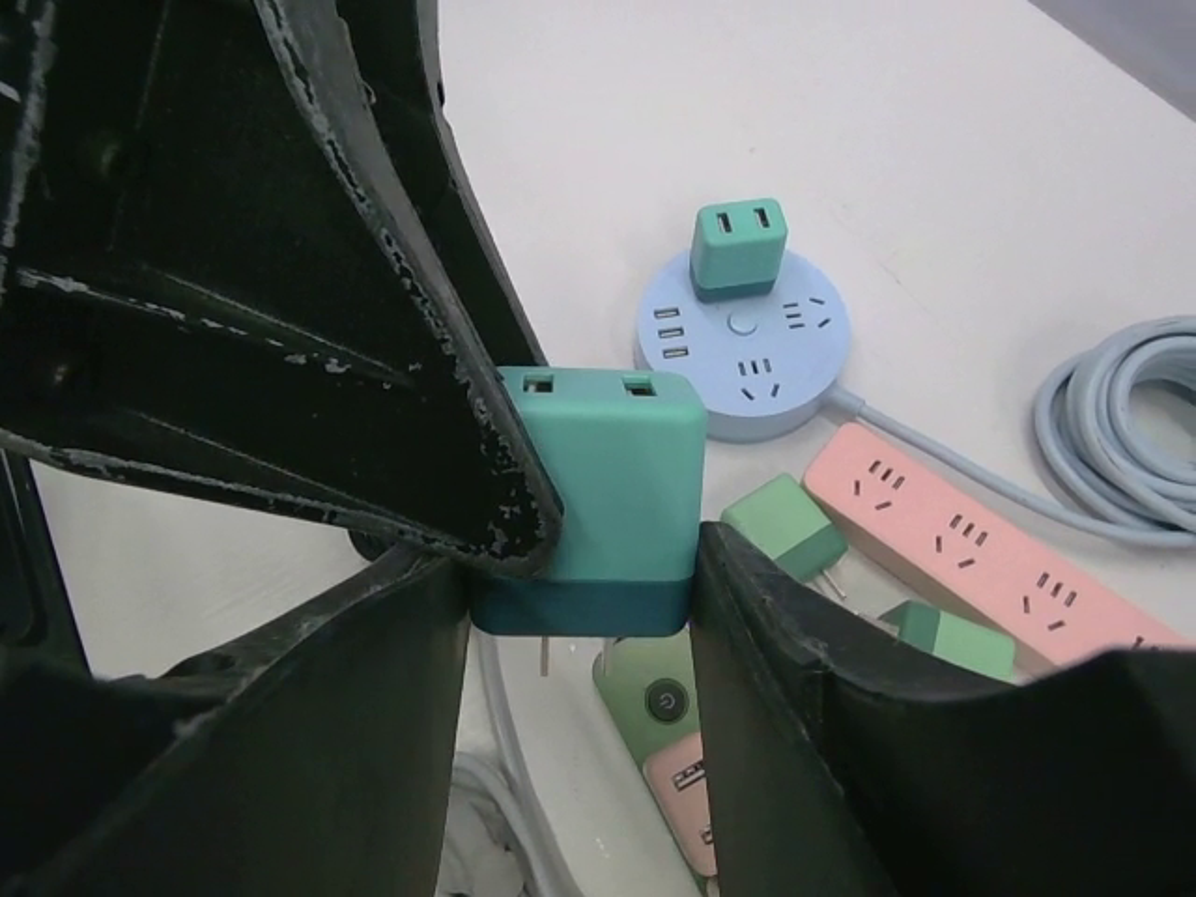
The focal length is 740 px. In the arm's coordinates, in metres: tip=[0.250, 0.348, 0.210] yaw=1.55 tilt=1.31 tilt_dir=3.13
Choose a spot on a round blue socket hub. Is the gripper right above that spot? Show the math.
Round blue socket hub: at (761, 359)
Spot straight below the gripper: (580, 534)
Error right in the image: about 0.078 m
Error up in the image: about 0.146 m
Image right, in the arm's axes = (cos(yaw), sin(yaw)) = (cos(1.55), sin(1.55)) = (0.021, 1.000)
Image up, in the arm's axes = (-sin(yaw), cos(yaw)) = (-1.000, 0.021)
Move = error right * image right + error up * image up = 0.078 * (0.021, 1.000) + 0.146 * (-1.000, 0.021) = (-0.144, 0.081) m
New position = tip + move = (0.250, 0.348) + (-0.144, 0.081) = (0.106, 0.429) m
Distance to move = sqrt((-0.144)^2 + 0.081^2) = 0.165 m
Lined up (within 0.02 m)? 0.165 >= 0.02, so no
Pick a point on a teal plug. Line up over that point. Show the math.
Teal plug: at (737, 251)
Spot straight below the gripper: (580, 534)
Error right in the image: about 0.063 m
Error up in the image: about 0.180 m
Image right, in the arm's axes = (cos(yaw), sin(yaw)) = (cos(1.55), sin(1.55)) = (0.021, 1.000)
Image up, in the arm's axes = (-sin(yaw), cos(yaw)) = (-1.000, 0.021)
Move = error right * image right + error up * image up = 0.063 * (0.021, 1.000) + 0.180 * (-1.000, 0.021) = (-0.179, 0.067) m
New position = tip + move = (0.250, 0.348) + (-0.179, 0.067) = (0.071, 0.415) m
Distance to move = sqrt((-0.179)^2 + 0.067^2) = 0.191 m
Lined up before the move (within 0.02 m)? 0.191 >= 0.02, so no
